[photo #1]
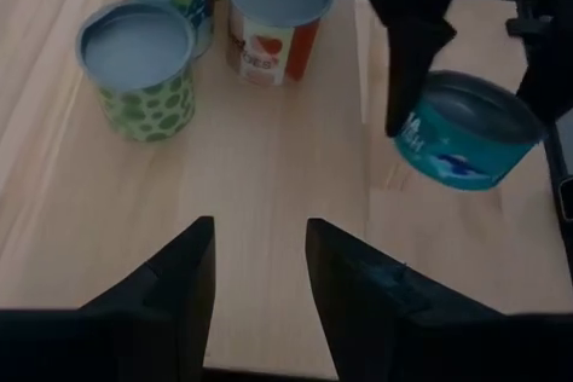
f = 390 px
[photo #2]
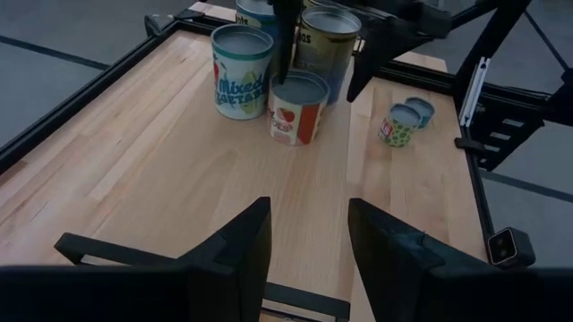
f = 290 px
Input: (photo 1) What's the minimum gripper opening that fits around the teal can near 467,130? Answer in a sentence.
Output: I'd say 59 millimetres.
